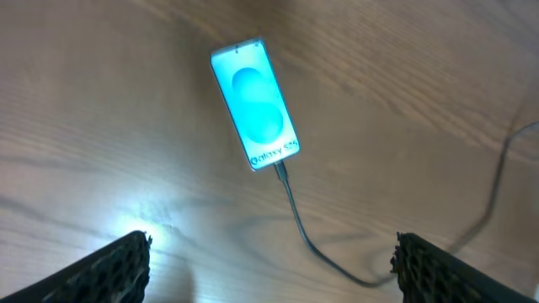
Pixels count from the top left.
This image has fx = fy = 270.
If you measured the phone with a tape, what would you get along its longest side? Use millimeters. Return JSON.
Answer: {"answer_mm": 147}
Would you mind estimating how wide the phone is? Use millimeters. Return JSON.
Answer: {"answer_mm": 66}
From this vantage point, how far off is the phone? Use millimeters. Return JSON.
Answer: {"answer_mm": 321}
